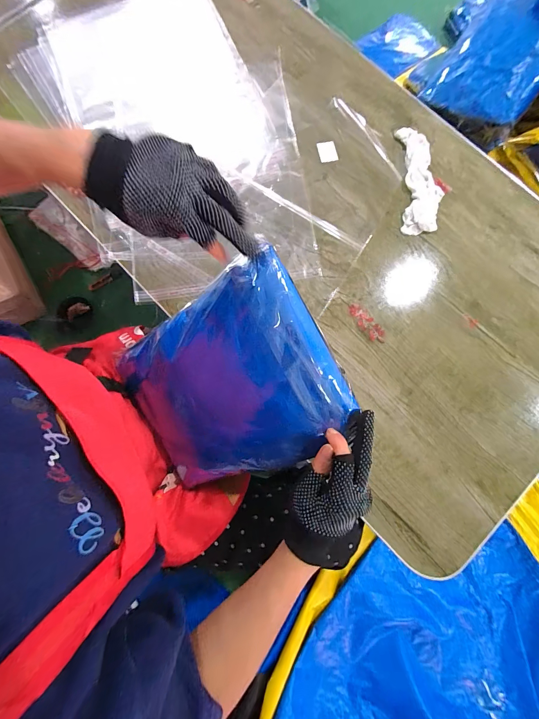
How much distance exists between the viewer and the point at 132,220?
276 millimetres

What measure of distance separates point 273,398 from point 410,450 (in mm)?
240

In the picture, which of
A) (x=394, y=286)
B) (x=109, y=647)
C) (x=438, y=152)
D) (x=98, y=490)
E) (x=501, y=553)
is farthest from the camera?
(x=501, y=553)

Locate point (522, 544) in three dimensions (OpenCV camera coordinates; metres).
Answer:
(0.659, 0.483, 0.779)

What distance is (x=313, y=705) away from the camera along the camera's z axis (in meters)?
0.568

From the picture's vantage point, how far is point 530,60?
68.6cm

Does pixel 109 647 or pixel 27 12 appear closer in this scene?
pixel 109 647

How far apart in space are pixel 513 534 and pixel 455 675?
1.153 feet

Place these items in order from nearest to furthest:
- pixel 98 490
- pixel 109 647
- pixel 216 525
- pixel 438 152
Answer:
1. pixel 109 647
2. pixel 98 490
3. pixel 216 525
4. pixel 438 152

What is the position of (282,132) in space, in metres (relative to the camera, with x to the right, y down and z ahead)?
(0.023, -0.403, 0.529)

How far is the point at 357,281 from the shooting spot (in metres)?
0.482

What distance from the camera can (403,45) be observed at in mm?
1116

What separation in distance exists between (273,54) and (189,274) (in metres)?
0.448

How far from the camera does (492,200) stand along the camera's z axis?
0.516 m

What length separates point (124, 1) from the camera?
1.876 ft

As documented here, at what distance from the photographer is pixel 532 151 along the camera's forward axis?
69.2 centimetres

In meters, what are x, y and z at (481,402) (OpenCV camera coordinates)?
(0.324, 0.066, 0.455)

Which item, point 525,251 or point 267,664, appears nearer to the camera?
point 525,251

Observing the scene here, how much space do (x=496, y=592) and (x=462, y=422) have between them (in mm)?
642

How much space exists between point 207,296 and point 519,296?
19.75 inches

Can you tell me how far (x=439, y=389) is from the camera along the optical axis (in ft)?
1.498

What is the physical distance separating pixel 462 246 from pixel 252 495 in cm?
52.8
